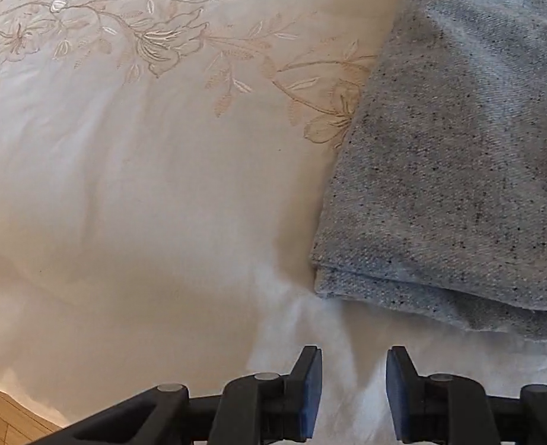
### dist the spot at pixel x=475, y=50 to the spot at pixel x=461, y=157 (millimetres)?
67

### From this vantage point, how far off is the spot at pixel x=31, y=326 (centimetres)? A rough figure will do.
21

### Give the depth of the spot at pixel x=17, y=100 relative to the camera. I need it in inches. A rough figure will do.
10

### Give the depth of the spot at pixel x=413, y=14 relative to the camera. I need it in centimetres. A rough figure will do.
22

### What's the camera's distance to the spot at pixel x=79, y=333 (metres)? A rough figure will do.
0.20

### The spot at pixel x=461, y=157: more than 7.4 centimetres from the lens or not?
yes

